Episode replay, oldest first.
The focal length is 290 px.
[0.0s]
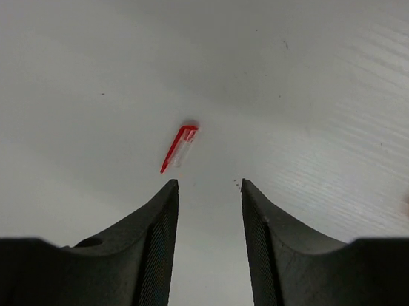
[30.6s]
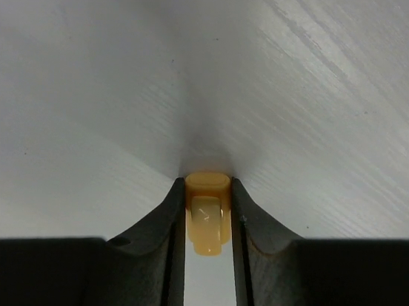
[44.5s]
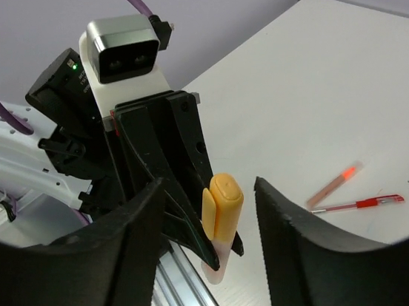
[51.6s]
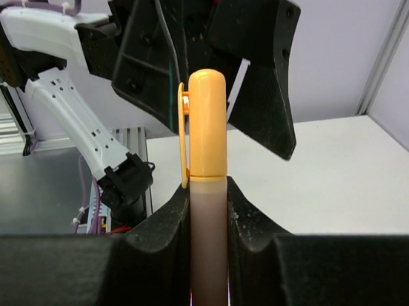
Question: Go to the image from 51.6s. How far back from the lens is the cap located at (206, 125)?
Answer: 106 millimetres

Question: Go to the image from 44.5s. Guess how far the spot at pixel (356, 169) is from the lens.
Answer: 478 millimetres

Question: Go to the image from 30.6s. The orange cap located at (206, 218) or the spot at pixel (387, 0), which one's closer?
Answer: the spot at pixel (387, 0)

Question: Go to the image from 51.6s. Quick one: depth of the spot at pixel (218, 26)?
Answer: 200 millimetres

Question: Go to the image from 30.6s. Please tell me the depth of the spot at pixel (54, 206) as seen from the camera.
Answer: 163 millimetres

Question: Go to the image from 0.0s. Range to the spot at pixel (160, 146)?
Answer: 228 millimetres

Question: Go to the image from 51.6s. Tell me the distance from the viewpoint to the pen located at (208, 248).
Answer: 106 millimetres

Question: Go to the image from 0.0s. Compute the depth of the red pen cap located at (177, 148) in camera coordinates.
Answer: 223 millimetres

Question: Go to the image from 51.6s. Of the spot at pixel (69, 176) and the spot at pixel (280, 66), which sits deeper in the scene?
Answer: the spot at pixel (69, 176)

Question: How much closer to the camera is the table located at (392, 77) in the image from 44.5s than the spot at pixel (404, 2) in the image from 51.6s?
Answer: 177 millimetres

